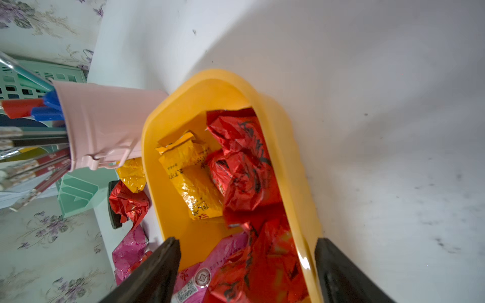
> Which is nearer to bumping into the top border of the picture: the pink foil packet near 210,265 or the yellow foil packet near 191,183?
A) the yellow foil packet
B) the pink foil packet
A
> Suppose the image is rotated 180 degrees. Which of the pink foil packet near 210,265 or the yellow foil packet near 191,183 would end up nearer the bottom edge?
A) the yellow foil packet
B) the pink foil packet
A
